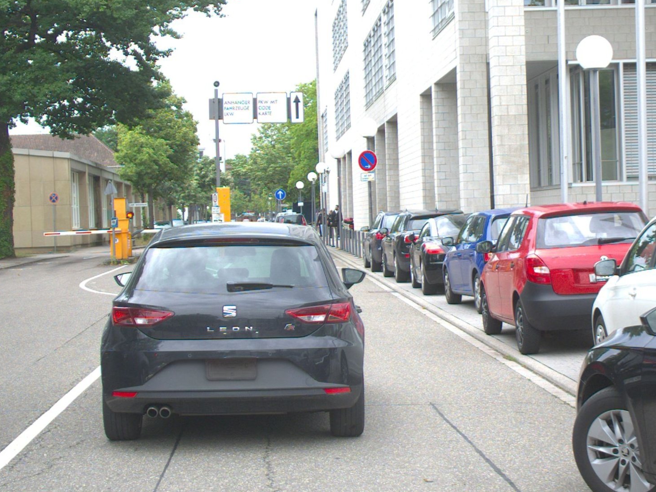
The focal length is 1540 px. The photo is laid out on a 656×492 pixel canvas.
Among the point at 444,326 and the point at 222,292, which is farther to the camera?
the point at 444,326

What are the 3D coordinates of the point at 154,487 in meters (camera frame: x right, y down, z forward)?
(-0.94, 1.30, 8.36)

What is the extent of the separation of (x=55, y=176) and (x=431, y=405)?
68.7m

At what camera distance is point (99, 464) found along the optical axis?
9131mm

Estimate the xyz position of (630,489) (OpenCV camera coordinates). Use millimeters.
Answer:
(1501, 1205, 7641)

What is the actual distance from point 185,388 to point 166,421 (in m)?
0.32

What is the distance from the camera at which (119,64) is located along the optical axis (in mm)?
62246

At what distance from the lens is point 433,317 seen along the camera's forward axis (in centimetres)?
2121

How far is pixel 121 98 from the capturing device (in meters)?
61.7

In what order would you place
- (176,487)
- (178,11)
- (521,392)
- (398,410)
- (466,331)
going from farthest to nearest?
(178,11) → (466,331) → (521,392) → (398,410) → (176,487)

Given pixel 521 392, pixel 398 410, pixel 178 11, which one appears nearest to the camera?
pixel 398 410

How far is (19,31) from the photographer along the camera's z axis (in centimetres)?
5922

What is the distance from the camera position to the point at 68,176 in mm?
78839

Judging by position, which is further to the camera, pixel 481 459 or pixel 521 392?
pixel 521 392

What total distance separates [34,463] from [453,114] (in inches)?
1328

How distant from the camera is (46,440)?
10.0 meters

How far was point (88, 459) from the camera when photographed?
30.3 feet

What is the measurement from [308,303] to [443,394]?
348cm

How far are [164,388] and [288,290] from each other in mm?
951

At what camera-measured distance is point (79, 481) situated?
8599 mm

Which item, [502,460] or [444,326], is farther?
[444,326]

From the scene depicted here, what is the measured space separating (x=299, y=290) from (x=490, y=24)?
28014mm

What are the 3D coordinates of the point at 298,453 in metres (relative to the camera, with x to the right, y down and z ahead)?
(-0.18, 1.28, 9.54)
